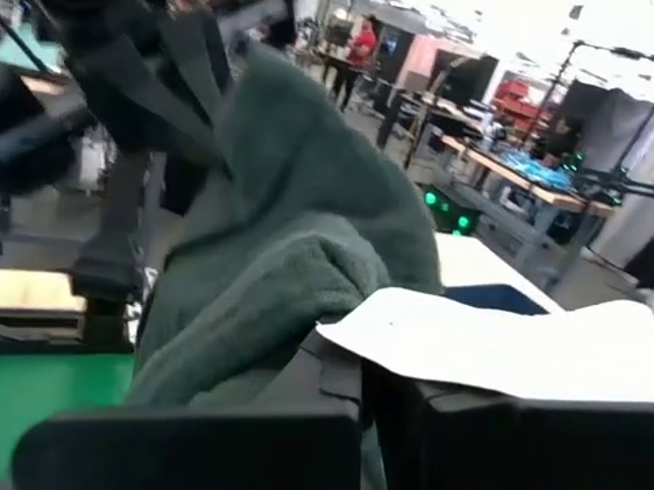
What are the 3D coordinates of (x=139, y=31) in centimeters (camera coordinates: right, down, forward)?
(-9.4, -10.7, 21.9)

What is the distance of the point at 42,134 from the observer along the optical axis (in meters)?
0.206

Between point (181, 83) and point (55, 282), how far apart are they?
24.41 inches

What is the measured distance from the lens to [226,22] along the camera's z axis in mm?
231

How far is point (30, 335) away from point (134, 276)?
0.537 ft

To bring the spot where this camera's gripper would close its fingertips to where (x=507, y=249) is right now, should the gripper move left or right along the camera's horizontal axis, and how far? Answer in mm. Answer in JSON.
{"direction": "right", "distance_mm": 1401}

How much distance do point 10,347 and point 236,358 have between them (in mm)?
594

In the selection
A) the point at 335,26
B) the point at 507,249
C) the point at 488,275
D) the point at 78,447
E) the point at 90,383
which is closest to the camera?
the point at 78,447

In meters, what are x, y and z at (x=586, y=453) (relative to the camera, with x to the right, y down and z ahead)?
(0.021, 0.017, 0.036)

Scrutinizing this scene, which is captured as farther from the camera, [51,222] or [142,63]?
[51,222]

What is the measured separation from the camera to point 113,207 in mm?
566

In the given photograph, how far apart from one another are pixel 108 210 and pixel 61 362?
0.708ft

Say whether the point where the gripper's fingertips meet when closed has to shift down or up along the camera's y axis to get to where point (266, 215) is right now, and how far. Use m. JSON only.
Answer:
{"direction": "up", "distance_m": 0.030}

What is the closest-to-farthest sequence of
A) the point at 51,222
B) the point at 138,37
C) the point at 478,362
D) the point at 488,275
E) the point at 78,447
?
the point at 78,447 < the point at 478,362 < the point at 138,37 < the point at 488,275 < the point at 51,222

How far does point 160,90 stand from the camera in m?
0.210

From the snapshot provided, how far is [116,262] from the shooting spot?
56.5cm

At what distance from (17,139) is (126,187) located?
0.383 meters

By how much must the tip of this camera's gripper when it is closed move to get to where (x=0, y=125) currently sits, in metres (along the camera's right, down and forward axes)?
(-0.157, -0.073, 0.087)

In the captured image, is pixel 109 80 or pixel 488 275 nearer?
pixel 109 80

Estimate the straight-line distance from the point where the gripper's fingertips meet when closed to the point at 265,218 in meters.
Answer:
0.082

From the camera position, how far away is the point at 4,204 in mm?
1750

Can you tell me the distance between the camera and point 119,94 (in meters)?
0.207

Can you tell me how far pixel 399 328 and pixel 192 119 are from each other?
0.550ft

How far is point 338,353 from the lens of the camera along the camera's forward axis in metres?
0.073

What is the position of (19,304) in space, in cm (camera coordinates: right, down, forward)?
(-45.4, 8.8, 63.8)

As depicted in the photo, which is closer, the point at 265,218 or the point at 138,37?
the point at 265,218

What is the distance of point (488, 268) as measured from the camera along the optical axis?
1296 mm
